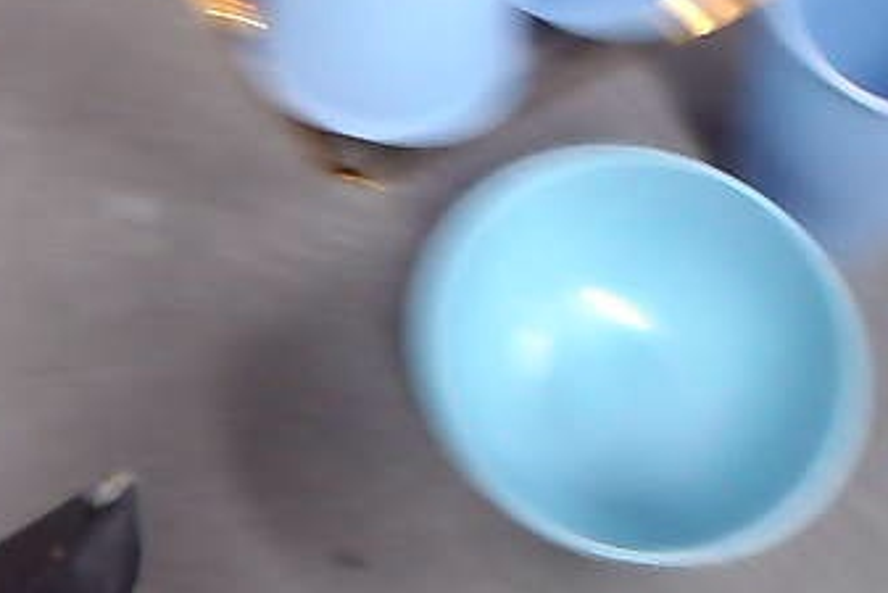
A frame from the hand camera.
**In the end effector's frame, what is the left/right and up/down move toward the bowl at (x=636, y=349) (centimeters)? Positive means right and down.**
(+3.2, +9.7)

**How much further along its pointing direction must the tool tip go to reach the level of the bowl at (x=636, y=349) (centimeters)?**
22.9

